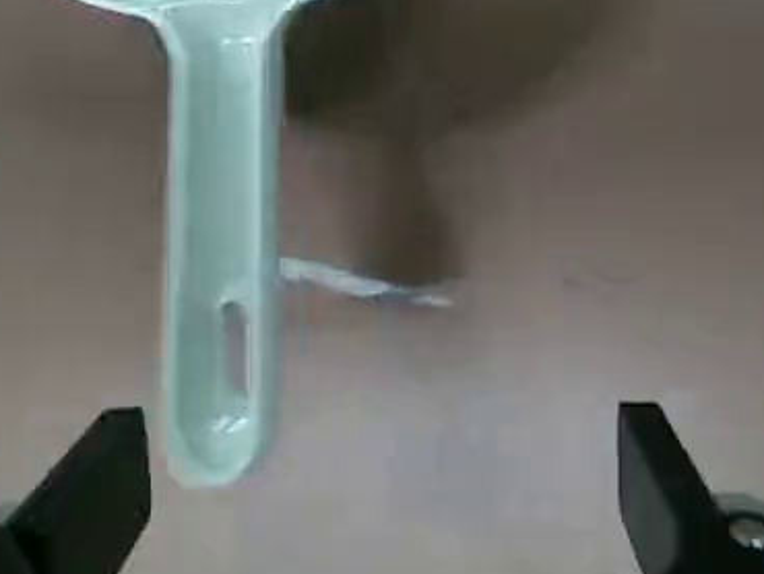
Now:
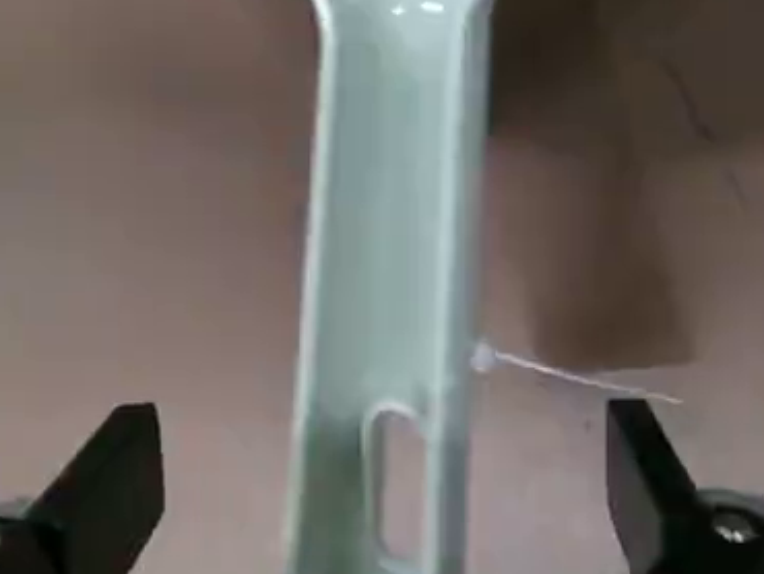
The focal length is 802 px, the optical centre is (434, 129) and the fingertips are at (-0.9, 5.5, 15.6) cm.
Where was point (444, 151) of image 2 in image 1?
[254, 138]
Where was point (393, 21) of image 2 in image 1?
[221, 51]
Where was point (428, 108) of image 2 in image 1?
[243, 109]
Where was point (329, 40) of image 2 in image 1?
[183, 62]
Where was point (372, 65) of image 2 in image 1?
[207, 82]
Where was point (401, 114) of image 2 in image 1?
[227, 114]
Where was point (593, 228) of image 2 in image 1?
[389, 185]
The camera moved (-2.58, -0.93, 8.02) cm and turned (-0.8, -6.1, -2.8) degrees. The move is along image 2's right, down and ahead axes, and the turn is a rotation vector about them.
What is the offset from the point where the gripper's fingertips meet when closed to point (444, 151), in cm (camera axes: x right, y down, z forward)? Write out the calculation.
Match in image 1: (254, 138)
Lens distortion: small
Without the rotation = (254, 138) rotated by (0.8, 6.1, 2.8) degrees = (342, 120)
Shift in x = 342 - 444 = -102 px
Pixels from centre = 342 - 434 = -92 px
Depth = (focal length · move right - pixels from centre · move ahead) / shift = (802 · (-2.58) - (-92) · 8.02) / (-102) = (-2069.16 - (-737.84)) / (-102) = -1331.32 / (-102) = 13.1 cm
Right of the camera = (x - centre x) · depth / focal length = (444 - 434) · 13.1 / 802 = 0.2 cm
Down from the camera = (y - centre y) · depth / focal length = (151 - 129) · 13.1 / 802 = 0.4 cm
Offset = (right, down, depth) - fingertips = (0.2, 0.4, 13.1) - (-0.9, 5.5, 15.6) = (1.1, -5.1, -2.5) cm
Between the fingers? no
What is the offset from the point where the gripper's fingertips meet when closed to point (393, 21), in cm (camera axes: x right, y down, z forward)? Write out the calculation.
Match in image 1: (221, 51)
Lens distortion: small
Without the rotation = (221, 51) rotated by (0.8, 6.1, 2.8) degrees = (314, 33)
Shift in x = 314 - 393 = -79 px
Pixels from centre = 314 - 434 = -120 px
Depth = (focal length · move right - pixels from centre · move ahead) / shift = (802 · (-2.58) - (-120) · 8.02) / (-79) = (-2069.16 - (-962.4)) / (-79) = -1106.76 / (-79) = 14.0 cm
Right of the camera = (x - centre x) · depth / focal length = (393 - 434) · 14.0 / 802 = -0.7 cm
Down from the camera = (y - centre y) · depth / focal length = (21 - 129) · 14.0 / 802 = -1.9 cm
Offset = (right, down, depth) - fingertips = (-0.7, -1.9, 14.0) - (-0.9, 5.5, 15.6) = (0.2, -7.4, -1.6) cm
Between the fingers? no
